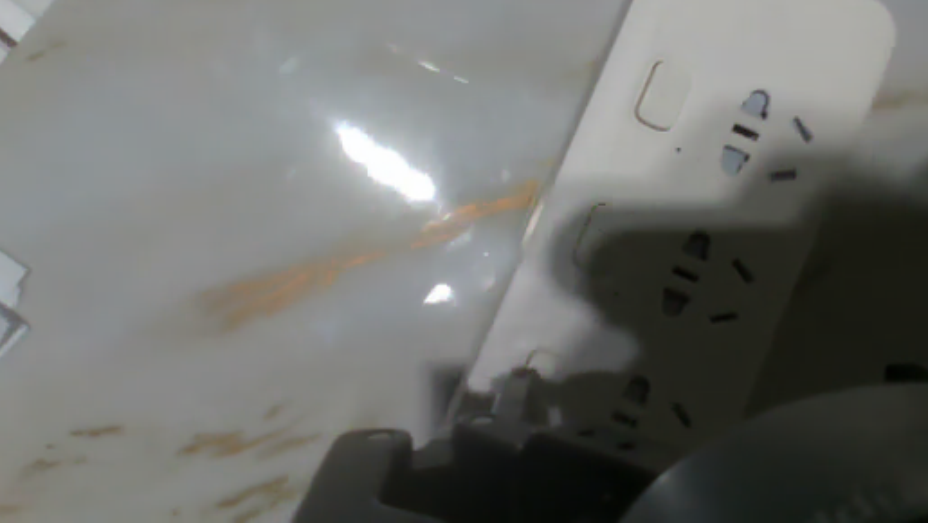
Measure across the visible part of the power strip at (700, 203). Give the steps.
Actual size ~ 7.1 cm
Edges: (570, 149), (808, 248)
Size in pixels = sqrt((808 - 570)**2 + (248 - 149)**2) = 258 px
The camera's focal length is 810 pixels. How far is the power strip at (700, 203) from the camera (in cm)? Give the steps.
Distance from the camera = focal length * actual size / size in pixels = 810 * 7.1 / 258 = 22.3 cm
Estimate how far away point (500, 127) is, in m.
0.24
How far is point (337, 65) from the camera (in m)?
0.24
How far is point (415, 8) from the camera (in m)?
0.24
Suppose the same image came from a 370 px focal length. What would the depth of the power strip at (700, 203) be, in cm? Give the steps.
Distance from the camera = focal length * actual size / size in pixels = 370 * 7.1 / 258 = 10.2 cm
